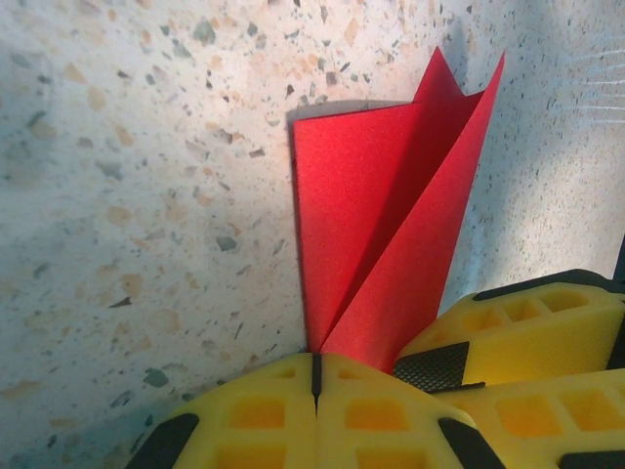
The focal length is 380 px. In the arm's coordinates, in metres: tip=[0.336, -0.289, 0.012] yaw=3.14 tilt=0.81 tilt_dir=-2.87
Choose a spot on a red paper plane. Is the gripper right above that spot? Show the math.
Red paper plane: pixel (391, 225)
Going straight down, the gripper lands at: (308, 368)
Gap right in the picture: about 0.027 m
Gap up in the picture: about 0.033 m
Picture right, in the arm's axes = (cos(yaw), sin(yaw)) = (cos(3.14), sin(3.14)) = (-1.000, 0.002)
Picture up, in the arm's axes = (-sin(yaw), cos(yaw)) = (-0.002, -1.000)
Move = gap right * picture right + gap up * picture up = 0.027 * (-1.000, 0.002) + 0.033 * (-0.002, -1.000) = (-0.027, -0.033) m
Target = tip + move = (0.336, -0.289) + (-0.027, -0.033) = (0.309, -0.322) m
Distance to move = sqrt((-0.027)^2 + (-0.033)^2) = 0.043 m
Lined up (within 0.02 m)? 0.043 >= 0.02, so no
